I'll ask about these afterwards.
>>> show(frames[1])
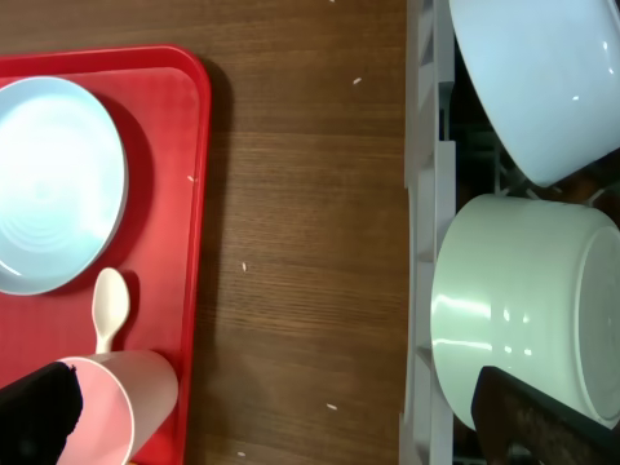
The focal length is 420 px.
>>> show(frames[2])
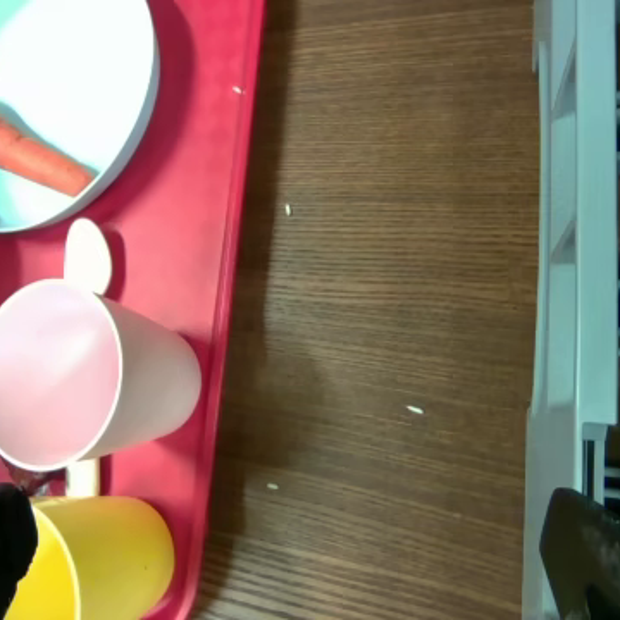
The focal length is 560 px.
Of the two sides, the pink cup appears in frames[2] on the left.
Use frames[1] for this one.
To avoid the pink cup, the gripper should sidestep right.
